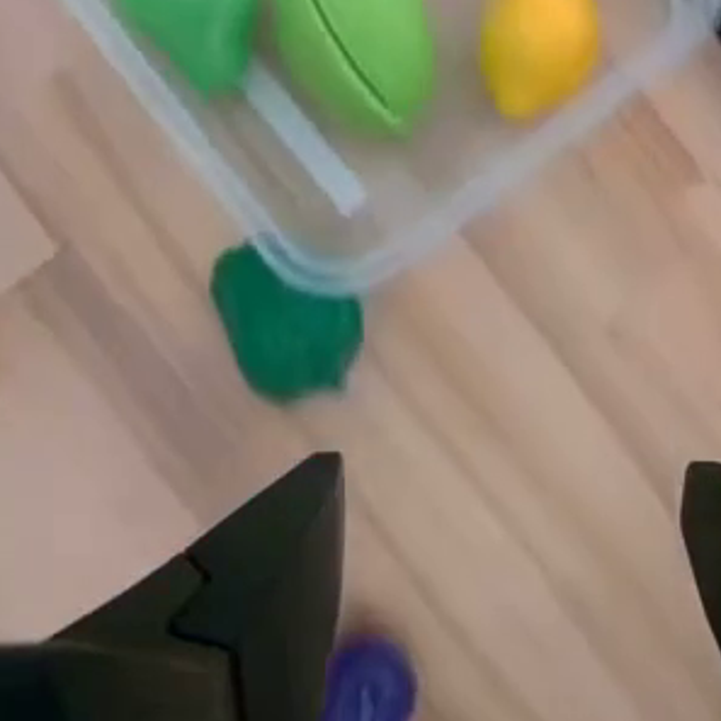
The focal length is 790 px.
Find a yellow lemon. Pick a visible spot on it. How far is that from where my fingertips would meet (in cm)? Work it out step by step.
Where the fingertips would meet: at (512, 493), depth ~ 10.9 cm
Yellow lemon: at (542, 13), depth ~ 26.5 cm
Ahead = object depth - fingertip depth = 26.5 - 10.9 = 15.6 cm
Right of the fingertips ~ 2.6 cm
Down from the fingertips ~ -13.5 cm
Straight-line distance = sqrt(ahead**2 + right**2 + down**2) = sqrt(15.6**2 + 2.6**2 + (-13.5)**2) = 20.8 cm
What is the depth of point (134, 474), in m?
0.284
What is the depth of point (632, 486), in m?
0.310
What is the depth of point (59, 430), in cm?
28.0
